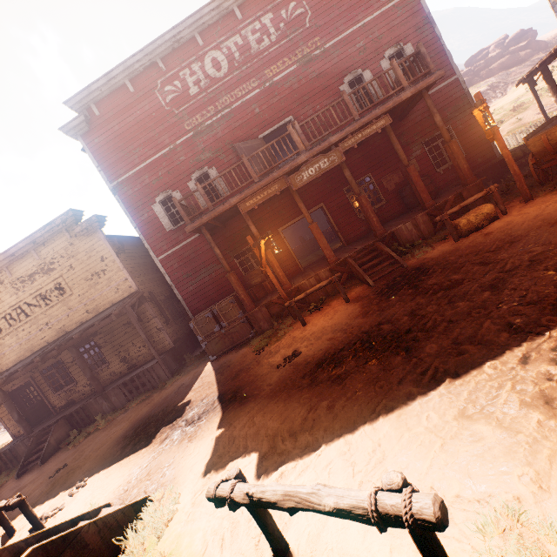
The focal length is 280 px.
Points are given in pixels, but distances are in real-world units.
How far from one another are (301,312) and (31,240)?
13.0 metres

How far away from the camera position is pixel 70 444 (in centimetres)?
1084

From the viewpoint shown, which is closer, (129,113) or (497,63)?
(129,113)

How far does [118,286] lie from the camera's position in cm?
1348

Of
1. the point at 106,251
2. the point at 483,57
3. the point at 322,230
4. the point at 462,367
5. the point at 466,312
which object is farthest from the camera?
the point at 483,57

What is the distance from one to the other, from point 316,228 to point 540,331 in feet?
24.9

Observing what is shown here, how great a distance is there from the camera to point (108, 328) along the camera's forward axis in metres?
13.7

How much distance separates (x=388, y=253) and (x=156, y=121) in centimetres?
1171

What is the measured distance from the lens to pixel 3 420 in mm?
14414

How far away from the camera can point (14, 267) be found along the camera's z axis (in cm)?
1351

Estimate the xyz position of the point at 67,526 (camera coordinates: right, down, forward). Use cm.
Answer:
(-330, 388, 435)

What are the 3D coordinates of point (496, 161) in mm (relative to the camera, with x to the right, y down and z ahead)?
(9724, -5221, 12422)

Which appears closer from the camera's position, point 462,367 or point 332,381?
point 462,367

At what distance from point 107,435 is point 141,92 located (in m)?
14.1

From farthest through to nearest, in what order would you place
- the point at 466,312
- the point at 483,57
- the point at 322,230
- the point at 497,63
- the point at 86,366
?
the point at 483,57 → the point at 497,63 → the point at 322,230 → the point at 86,366 → the point at 466,312

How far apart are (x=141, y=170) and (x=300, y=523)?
14.2 m

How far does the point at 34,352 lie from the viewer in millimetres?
13953

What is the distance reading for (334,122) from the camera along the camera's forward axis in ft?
41.0

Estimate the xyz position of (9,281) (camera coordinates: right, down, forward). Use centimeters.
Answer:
(-1313, 15, 1358)

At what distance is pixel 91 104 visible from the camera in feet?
41.3

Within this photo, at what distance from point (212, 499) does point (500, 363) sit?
11.1 ft

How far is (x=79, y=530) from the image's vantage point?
3613 mm

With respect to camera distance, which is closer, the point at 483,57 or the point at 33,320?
the point at 33,320
